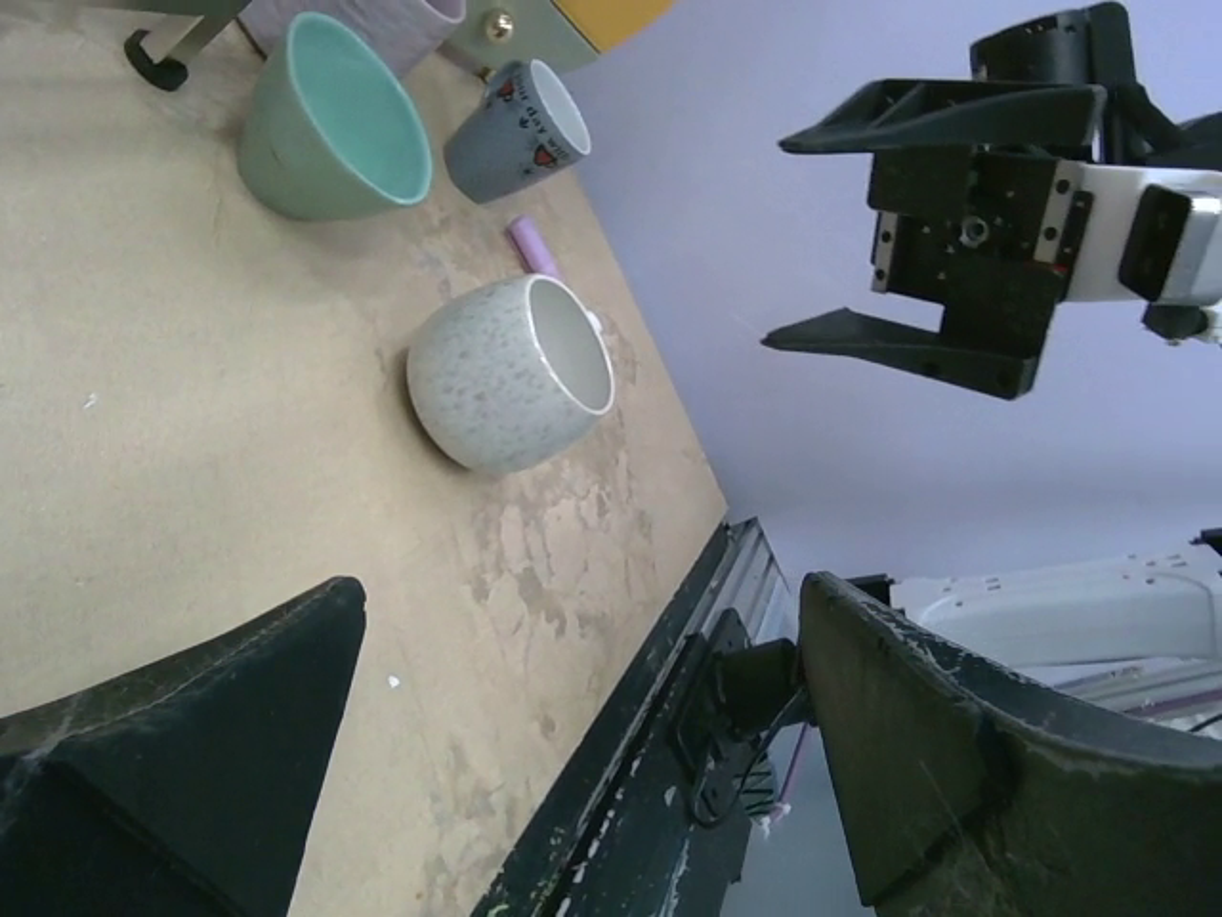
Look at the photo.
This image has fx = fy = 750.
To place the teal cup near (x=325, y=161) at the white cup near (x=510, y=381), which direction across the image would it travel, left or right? right
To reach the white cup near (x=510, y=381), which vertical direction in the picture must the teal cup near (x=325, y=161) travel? down
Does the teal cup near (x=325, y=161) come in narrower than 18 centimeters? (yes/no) yes
